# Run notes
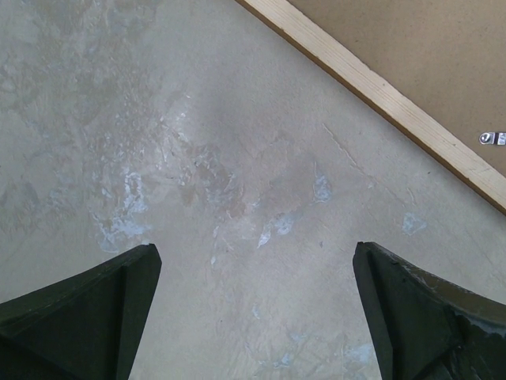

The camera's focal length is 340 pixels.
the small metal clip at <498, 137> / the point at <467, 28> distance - 7.1 cm
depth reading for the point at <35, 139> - 25.4 cm
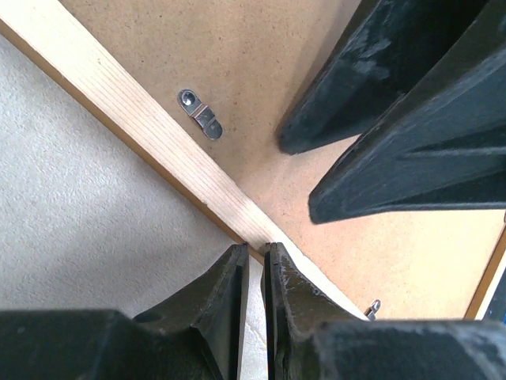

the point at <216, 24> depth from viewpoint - 13.7 cm
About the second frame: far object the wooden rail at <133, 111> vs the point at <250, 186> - the point at <250, 186>
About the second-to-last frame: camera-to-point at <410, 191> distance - 22.9 cm
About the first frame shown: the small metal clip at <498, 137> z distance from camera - 20.7 cm
